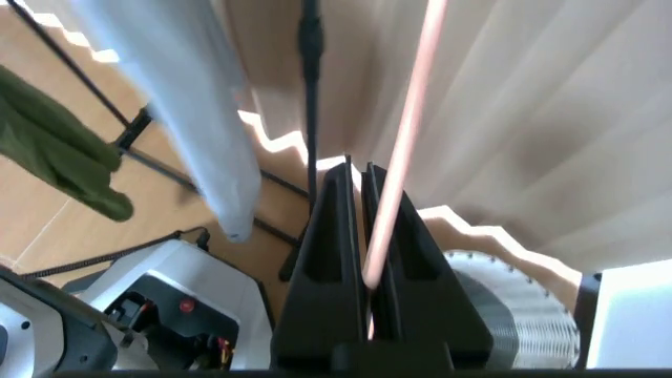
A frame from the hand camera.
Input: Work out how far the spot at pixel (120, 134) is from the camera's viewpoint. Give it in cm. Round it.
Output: About 117 centimeters.
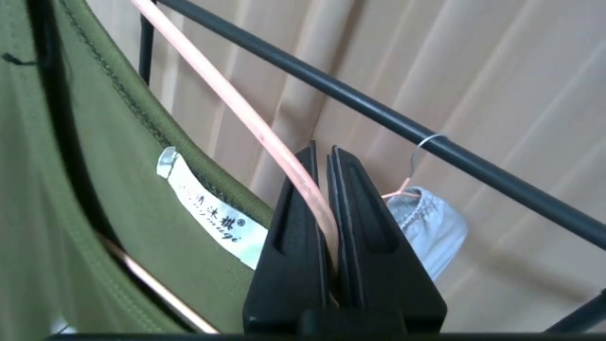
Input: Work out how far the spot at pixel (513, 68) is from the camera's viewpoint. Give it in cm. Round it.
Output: About 40 centimeters.
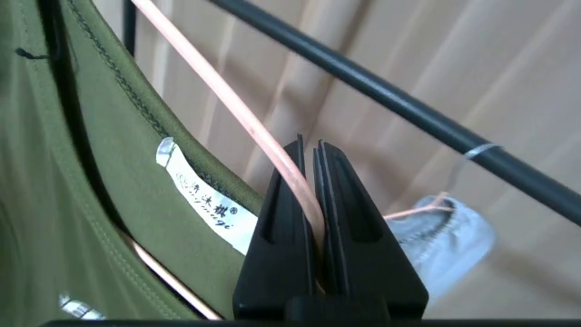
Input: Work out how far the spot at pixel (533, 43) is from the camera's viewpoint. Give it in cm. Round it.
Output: About 32 centimeters.
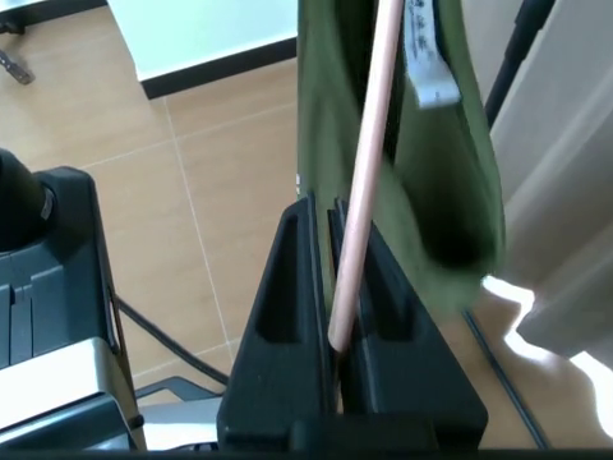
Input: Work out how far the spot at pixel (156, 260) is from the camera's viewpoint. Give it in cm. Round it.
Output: About 124 centimeters.
